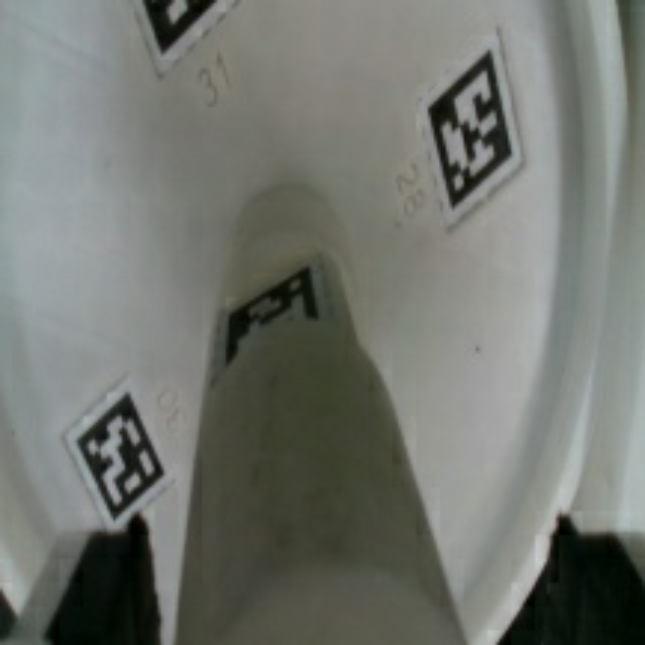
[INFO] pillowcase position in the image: not in frame
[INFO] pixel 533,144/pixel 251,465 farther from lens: pixel 533,144
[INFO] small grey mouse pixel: can't see any small grey mouse
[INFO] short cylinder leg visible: yes
